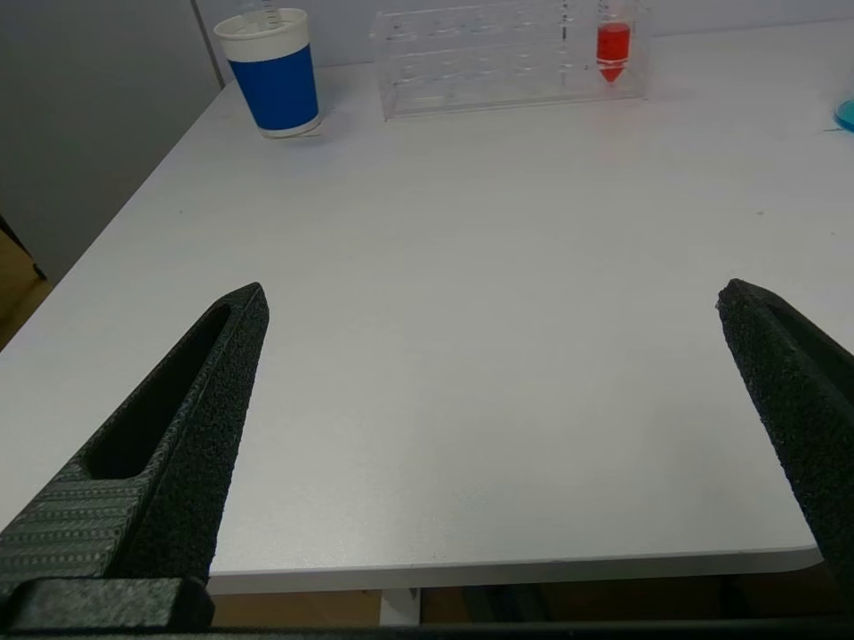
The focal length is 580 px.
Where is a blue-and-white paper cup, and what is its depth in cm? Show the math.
Pixel: (276, 70)
Opposite edges: (237, 80), (313, 68)
Size in the image = √((313 - 237)² + (80 - 68)²) = 77 px
Actual size ≈ 6.4 cm
Distance = focal length · actual size / size in the image = 580 · 6.4 / 77 = 48.2 cm
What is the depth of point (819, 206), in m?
0.36
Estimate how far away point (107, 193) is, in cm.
87.0
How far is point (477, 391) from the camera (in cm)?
27.5
